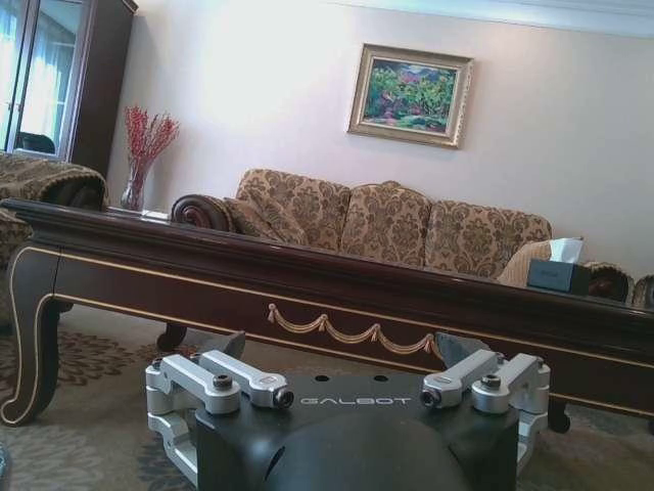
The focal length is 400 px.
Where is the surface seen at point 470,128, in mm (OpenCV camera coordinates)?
(1042, -846, 2802)

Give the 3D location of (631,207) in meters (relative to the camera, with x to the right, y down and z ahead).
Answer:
(2.077, -0.279, 2.666)

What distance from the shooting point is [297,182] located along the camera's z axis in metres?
2.655

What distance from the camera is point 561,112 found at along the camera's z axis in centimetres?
273.7

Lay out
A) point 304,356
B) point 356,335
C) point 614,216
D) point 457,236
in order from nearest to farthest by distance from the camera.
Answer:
point 356,335 → point 304,356 → point 457,236 → point 614,216

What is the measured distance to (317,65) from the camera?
2.913 m

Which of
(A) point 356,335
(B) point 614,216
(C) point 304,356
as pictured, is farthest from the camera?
(B) point 614,216

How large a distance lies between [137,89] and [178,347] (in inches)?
91.90

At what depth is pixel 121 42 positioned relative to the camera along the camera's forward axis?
2.943 metres

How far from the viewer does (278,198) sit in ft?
8.537

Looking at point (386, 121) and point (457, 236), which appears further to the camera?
point (386, 121)

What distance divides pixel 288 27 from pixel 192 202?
1718 millimetres

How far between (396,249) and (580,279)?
1.456m

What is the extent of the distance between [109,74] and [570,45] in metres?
3.276

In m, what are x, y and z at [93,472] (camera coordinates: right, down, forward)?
(-0.459, 0.448, 0.793)

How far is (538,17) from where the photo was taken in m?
2.760

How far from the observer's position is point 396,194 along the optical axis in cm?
260.7

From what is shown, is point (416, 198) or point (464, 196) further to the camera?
point (464, 196)

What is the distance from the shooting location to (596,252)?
2684 mm

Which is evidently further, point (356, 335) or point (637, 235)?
point (637, 235)

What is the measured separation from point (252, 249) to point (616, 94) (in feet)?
9.987

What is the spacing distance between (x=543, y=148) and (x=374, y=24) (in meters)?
1.487

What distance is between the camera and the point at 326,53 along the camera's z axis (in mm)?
2906
